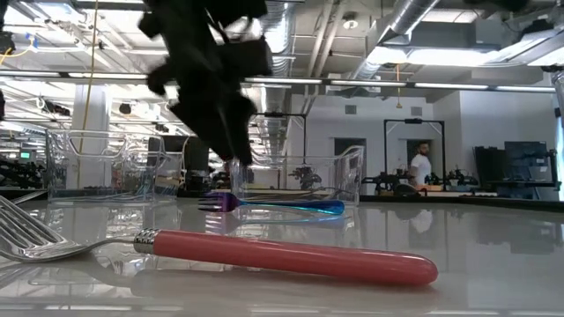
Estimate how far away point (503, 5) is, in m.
0.310
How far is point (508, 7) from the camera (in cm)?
30.7
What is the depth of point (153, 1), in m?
0.359
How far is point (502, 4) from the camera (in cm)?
31.0
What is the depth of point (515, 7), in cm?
30.2
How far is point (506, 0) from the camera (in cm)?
30.6
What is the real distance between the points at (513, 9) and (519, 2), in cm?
1.0
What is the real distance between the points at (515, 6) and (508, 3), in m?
0.008
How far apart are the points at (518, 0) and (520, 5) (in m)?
0.010
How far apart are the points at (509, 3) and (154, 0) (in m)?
0.404
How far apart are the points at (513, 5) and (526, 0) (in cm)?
1.4
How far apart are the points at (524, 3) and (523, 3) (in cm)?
0.1
